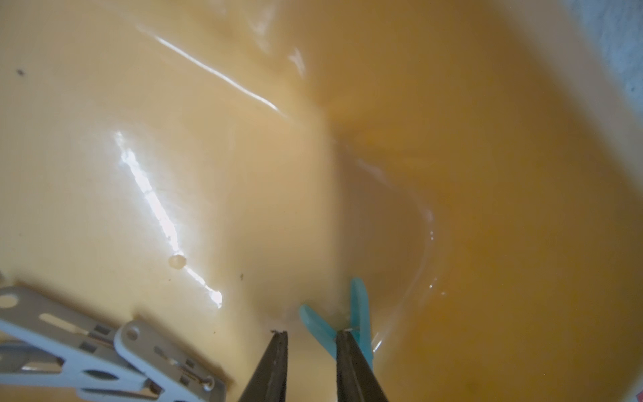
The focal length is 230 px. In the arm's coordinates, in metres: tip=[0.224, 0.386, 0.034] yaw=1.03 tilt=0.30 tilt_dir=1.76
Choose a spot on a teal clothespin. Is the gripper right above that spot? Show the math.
Teal clothespin: at (358, 313)
Where the gripper would land: (309, 322)
Offset right in the image ≈ 0.024 m
Offset up in the image ≈ 0.003 m
Image right, in the arm's axes = (cos(yaw), sin(yaw)) = (cos(1.03), sin(1.03)) = (0.515, 0.857)
Image up, in the arm's axes = (-sin(yaw), cos(yaw)) = (-0.857, 0.515)
Move = offset right × image right + offset up × image up = 0.024 × (0.515, 0.857) + 0.003 × (-0.857, 0.515) = (0.010, 0.022) m
Target = tip + move = (0.224, 0.386) + (0.010, 0.022) = (0.234, 0.408) m
Length of the move = √(0.010² + 0.022²) = 0.024 m
Lined up (within 0.02 m)? 0.024 ≥ 0.02, so no
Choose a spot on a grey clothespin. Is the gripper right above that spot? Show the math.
Grey clothespin: at (104, 361)
Where the gripper would land: (309, 322)
Offset right in the image ≈ -0.078 m
Offset up in the image ≈ 0.002 m
Image right, in the arm's axes = (cos(yaw), sin(yaw)) = (cos(1.03), sin(1.03)) = (0.515, 0.857)
Image up, in the arm's axes = (-sin(yaw), cos(yaw)) = (-0.857, 0.515)
Move = offset right × image right + offset up × image up = -0.078 × (0.515, 0.857) + 0.002 × (-0.857, 0.515) = (-0.042, -0.066) m
Target = tip + move = (0.224, 0.386) + (-0.042, -0.066) = (0.182, 0.320) m
Length of the move = √((-0.042)² + (-0.066)²) = 0.078 m
Lined up (within 0.02 m)? 0.078 ≥ 0.02, so no
